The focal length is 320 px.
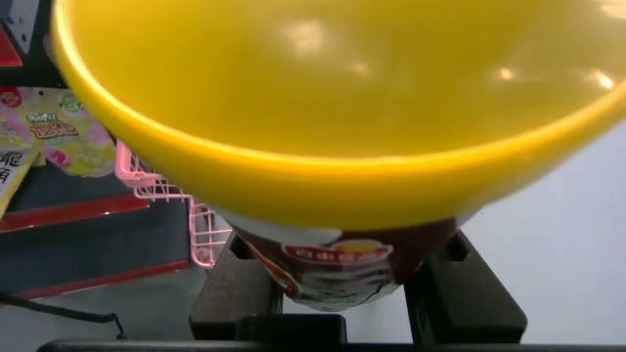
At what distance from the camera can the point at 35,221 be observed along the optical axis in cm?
66.8

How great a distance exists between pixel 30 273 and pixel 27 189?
1.467ft

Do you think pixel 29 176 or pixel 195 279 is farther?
pixel 195 279

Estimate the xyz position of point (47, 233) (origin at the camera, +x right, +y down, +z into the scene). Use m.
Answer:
(-0.801, 0.177, 0.994)

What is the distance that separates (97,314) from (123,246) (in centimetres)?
23.8

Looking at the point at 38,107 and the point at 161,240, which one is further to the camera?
the point at 161,240

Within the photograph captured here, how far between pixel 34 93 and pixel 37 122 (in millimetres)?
52

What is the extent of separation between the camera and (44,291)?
964 mm

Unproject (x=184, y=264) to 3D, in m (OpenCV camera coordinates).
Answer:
(-0.392, 0.280, 1.020)

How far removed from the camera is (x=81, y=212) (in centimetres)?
68.5

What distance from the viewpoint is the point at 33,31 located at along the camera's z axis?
0.36 metres

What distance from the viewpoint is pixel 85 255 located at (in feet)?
3.23

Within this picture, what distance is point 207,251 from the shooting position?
3.373 ft

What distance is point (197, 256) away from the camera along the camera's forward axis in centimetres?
100.6

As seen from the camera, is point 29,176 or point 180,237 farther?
point 180,237

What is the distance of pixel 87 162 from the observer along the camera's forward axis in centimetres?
65.3

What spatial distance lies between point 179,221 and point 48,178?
0.41m
